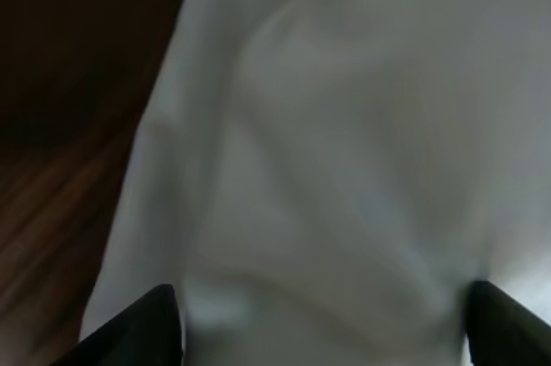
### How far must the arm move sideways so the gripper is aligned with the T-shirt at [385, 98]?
right: 1.7 cm

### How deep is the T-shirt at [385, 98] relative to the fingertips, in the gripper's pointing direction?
5.8 cm

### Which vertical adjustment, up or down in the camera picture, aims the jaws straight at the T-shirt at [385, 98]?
up

